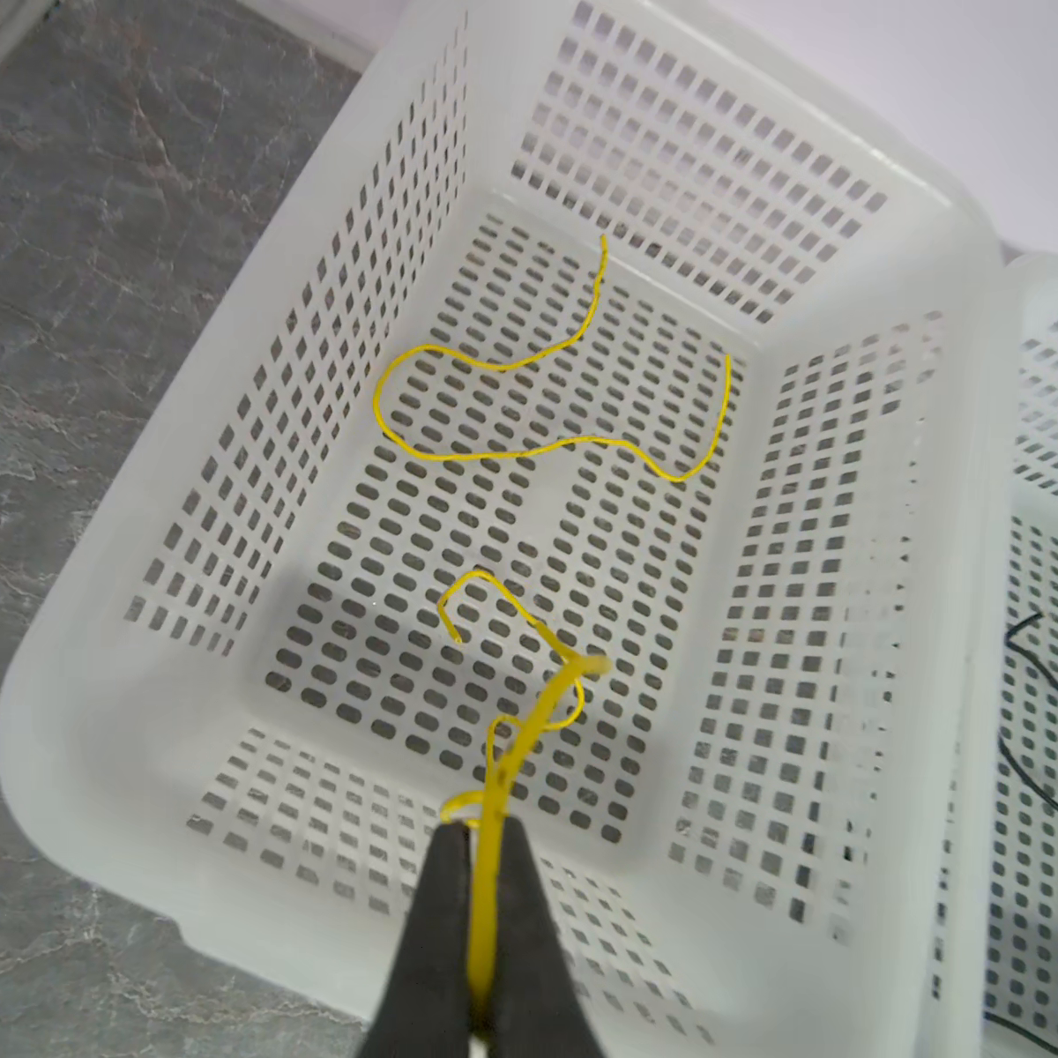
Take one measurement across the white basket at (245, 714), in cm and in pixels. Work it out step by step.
Actual size ≈ 27.7 cm
Edge pixels: (141, 437), (976, 597)
Apparent size = sqrt((976 - 141)^2 + (597 - 437)^2) = 850 px
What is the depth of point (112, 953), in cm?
21.8
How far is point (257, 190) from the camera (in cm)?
30.0
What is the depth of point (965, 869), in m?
0.188
